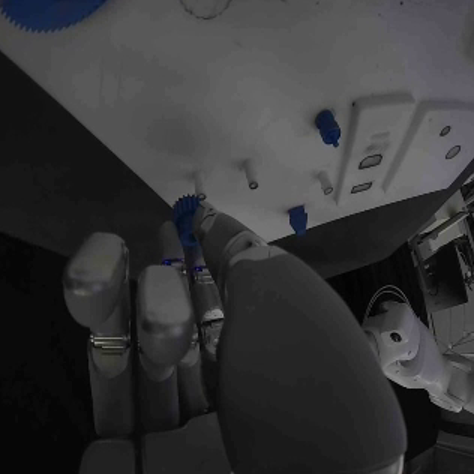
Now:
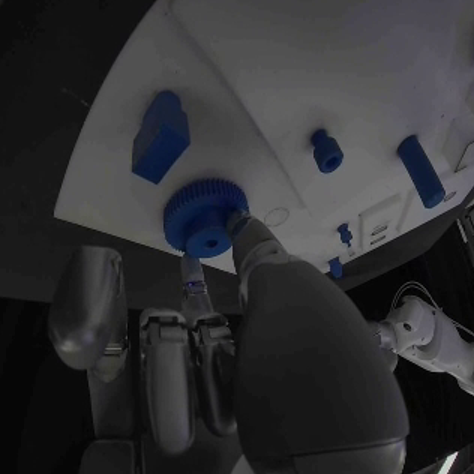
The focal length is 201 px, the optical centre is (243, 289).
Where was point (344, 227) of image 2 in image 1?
[327, 114]
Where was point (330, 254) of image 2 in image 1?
[293, 191]
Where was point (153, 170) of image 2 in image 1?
moved
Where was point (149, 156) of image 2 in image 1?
moved
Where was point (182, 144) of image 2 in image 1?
moved
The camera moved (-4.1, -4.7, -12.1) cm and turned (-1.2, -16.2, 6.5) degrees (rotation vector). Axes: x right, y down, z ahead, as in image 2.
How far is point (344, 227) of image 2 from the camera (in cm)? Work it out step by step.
In image 1: (327, 114)
Lens distortion: too large to triangulate
Depth by eye ≈ 21.0 cm
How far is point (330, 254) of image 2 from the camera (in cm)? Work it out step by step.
In image 1: (293, 191)
Lens distortion: too large to triangulate
Depth by eye ≈ 28.8 cm
